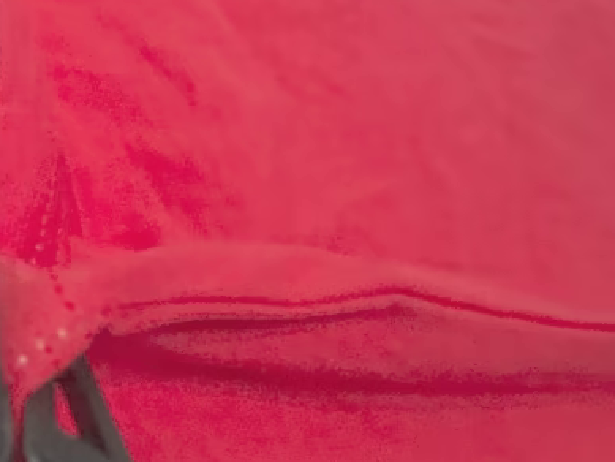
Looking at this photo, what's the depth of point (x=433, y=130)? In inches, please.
7.5
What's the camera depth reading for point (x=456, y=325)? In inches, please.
6.0
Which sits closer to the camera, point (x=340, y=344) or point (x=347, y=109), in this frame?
point (x=340, y=344)
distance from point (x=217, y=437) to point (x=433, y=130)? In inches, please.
3.6
